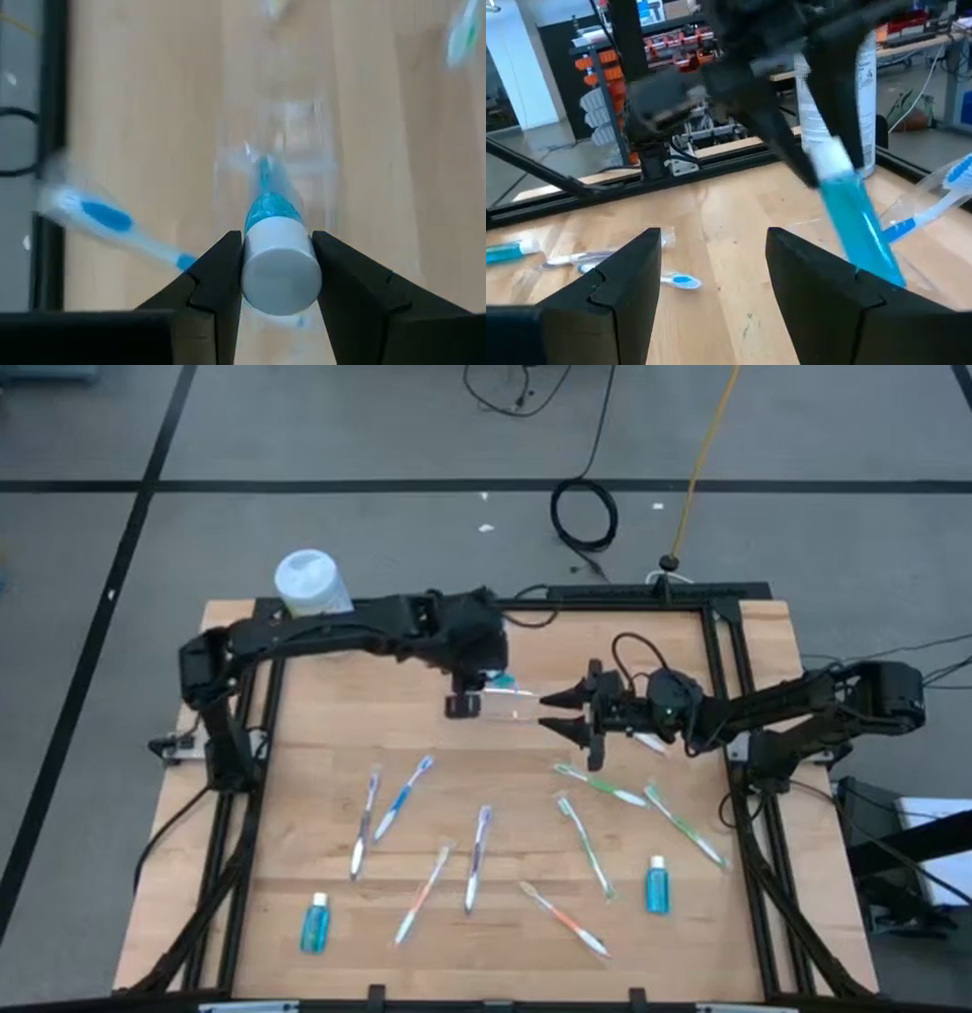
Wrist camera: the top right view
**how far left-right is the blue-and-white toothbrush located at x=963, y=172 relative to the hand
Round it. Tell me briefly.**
From here, 0.16 m right.

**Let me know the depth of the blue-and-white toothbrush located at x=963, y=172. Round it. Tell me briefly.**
Looks like 0.19 m.

